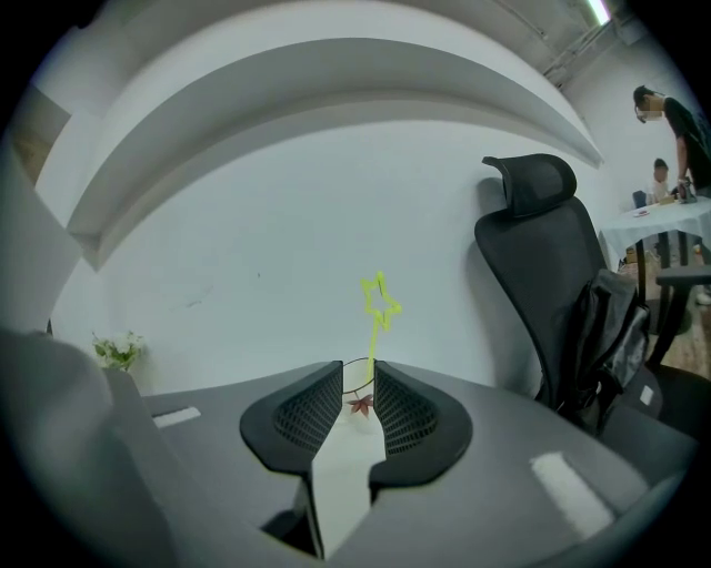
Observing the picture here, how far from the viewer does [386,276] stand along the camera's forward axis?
0.317 meters

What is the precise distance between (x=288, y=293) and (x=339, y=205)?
7.67 inches

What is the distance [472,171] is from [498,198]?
10.5 cm

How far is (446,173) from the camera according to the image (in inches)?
13.41

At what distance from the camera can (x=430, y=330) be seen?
0.324m

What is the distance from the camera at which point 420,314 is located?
323 millimetres

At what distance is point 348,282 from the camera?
0.310m

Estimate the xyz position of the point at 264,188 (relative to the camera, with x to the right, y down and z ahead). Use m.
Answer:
(-0.189, -0.192, 0.295)

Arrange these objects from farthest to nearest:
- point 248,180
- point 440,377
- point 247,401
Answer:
1. point 440,377
2. point 248,180
3. point 247,401

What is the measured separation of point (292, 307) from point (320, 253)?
11.4cm

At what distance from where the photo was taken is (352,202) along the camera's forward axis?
1.031 feet

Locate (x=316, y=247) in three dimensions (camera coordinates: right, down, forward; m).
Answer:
(-0.076, -0.061, 0.305)

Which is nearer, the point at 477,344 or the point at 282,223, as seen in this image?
the point at 282,223

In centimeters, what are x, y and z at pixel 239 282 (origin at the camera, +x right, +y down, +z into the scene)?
(-22.7, 0.3, 28.7)

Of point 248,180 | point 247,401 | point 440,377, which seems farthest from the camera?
point 440,377

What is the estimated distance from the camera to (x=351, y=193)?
0.314 metres

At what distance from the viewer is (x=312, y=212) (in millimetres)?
305

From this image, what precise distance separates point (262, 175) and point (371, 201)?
239 millimetres

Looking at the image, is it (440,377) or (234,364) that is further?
(440,377)

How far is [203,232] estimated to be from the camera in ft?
0.913

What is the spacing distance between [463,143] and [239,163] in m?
0.594

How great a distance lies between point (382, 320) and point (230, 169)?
473 millimetres
